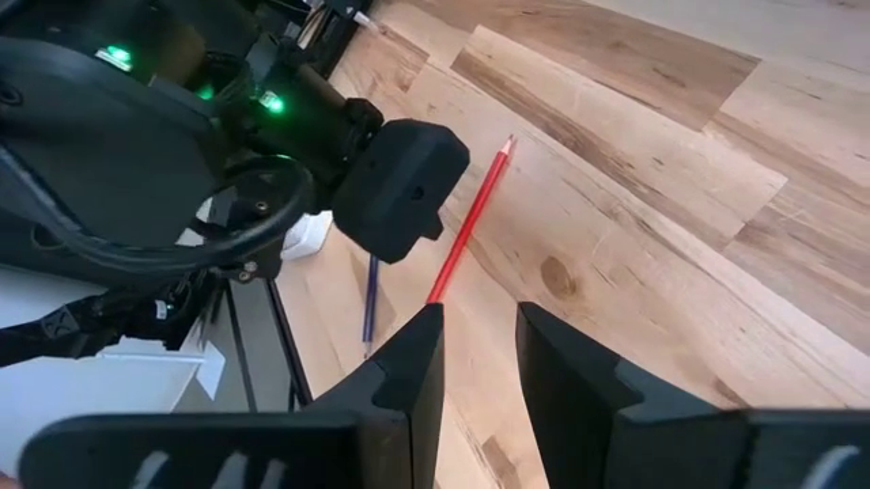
- Measuring in pixels up from the bottom edge of the photo, is the red pencil seen at (503, 156) at a lesser height than the dark blue pencil seen at (373, 279)?
- No
- Should someone push the dark blue pencil seen at (373, 279) leftward, as the camera sees it, to bring it within the gripper's reach?
- No
